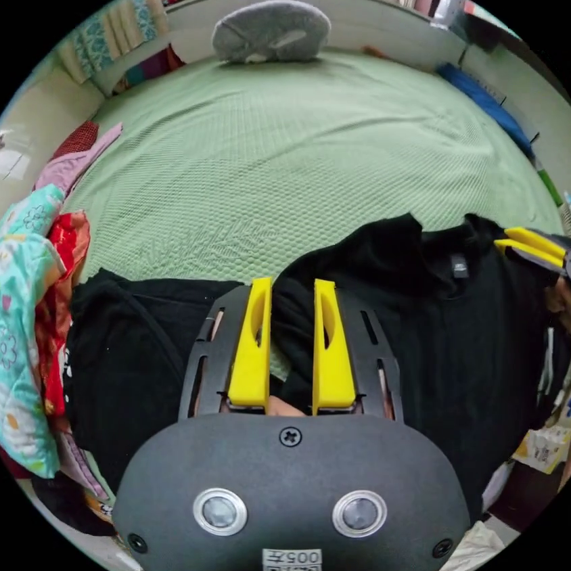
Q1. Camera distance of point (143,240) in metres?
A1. Roughly 0.19m.

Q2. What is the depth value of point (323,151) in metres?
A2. Roughly 0.20m.

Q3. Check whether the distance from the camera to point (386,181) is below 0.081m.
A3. No.

